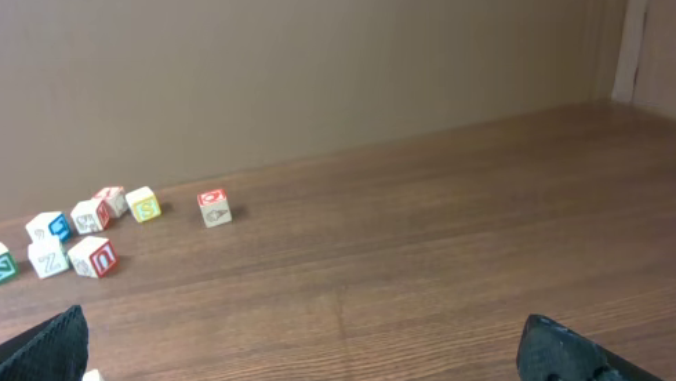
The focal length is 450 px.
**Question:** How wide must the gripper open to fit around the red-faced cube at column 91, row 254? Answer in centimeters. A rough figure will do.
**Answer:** Approx. 4 cm

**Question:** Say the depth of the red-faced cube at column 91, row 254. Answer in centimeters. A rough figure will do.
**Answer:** Approx. 45 cm

